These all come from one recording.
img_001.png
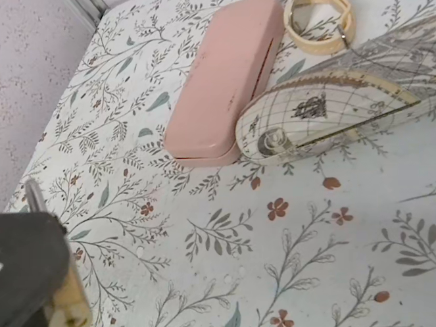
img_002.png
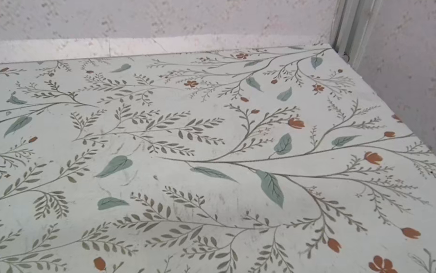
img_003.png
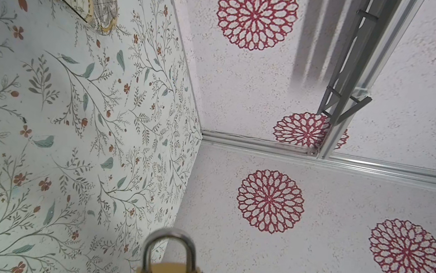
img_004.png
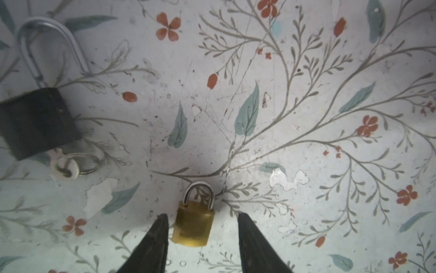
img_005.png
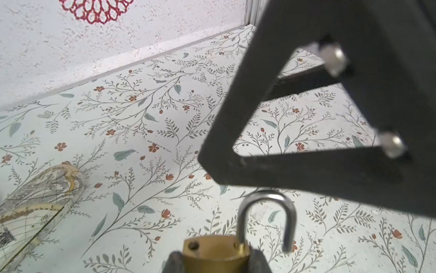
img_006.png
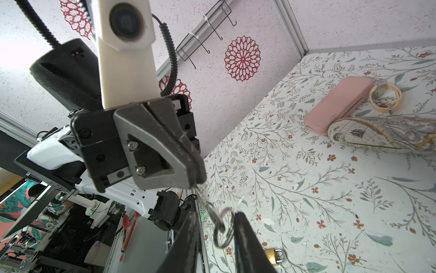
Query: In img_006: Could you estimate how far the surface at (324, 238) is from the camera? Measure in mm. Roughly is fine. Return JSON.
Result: {"answer_mm": 285}
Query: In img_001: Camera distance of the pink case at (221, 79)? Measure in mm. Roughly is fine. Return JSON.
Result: {"answer_mm": 411}
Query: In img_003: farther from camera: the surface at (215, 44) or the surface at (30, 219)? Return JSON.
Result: {"answer": "surface at (215, 44)"}
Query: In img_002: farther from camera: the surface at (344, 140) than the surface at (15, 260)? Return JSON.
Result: {"answer": true}
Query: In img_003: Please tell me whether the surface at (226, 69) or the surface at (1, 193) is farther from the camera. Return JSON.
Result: {"answer": "surface at (226, 69)"}
